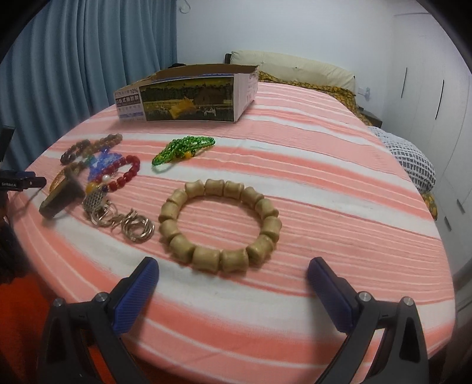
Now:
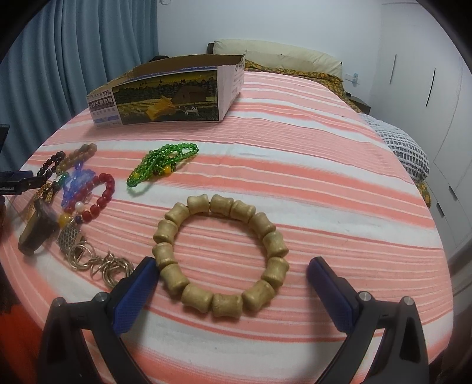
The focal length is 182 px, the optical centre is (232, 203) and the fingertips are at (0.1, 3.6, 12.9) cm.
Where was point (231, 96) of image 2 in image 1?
[246, 101]
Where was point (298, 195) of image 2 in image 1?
[298, 178]
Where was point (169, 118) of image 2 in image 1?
[190, 117]
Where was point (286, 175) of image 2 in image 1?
[289, 164]
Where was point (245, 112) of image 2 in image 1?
[257, 116]
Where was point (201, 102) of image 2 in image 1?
[218, 104]
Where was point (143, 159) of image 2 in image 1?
[167, 145]
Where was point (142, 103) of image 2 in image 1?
[166, 102]
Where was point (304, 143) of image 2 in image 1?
[308, 142]
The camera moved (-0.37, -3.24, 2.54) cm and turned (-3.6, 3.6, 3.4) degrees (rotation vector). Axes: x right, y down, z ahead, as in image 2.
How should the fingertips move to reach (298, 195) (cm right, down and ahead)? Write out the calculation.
Same point in image 1: (298, 178)
Lens distortion: small
With the camera's turn undone = (298, 178) rotated by (3.6, -3.6, -3.4) degrees = (284, 163)
Shift in y = 163 - 195 = -32 px
Pixels from centre = 163 - 203 = -40 px
Depth = (focal length * move down - pixels from centre * move ahead) / shift = (182 * (-3.24) - (-40) * 2.54) / (-32) = (-589.68 - (-101.6)) / (-32) = -488.08 / (-32) = 15.3 cm
Right of the camera ≈ 5.8 cm
Down from the camera ≈ -0.7 cm
Offset = (right, down, depth) - fingertips = (5.8, -0.7, 15.3) - (0.1, 3.6, 12.9) = (5.7, -4.3, 2.4) cm
Between the fingers? no
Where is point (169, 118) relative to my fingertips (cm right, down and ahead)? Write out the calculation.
Same point in image 1: (190, 117)
Lens distortion: noticeable, but triangulation still works here
With the camera's turn undone = (190, 117) rotated by (3.6, -3.6, -3.4) degrees = (170, 104)
Shift in y = 104 - 118 = -14 px
Pixels from centre = 104 - 203 = -99 px
Depth = (focal length * move down - pixels from centre * move ahead) / shift = (182 * (-3.24) - (-99) * 2.54) / (-14) = (-589.68 - (-251.46)) / (-14) = -338.22 / (-14) = 24.2 cm
Right of the camera ≈ -9.5 cm
Down from the camera ≈ -13.0 cm
Offset = (right, down, depth) - fingertips = (-9.5, -13.0, 24.2) - (0.1, 3.6, 12.9) = (-9.6, -16.6, 11.3) cm
Between the fingers? no
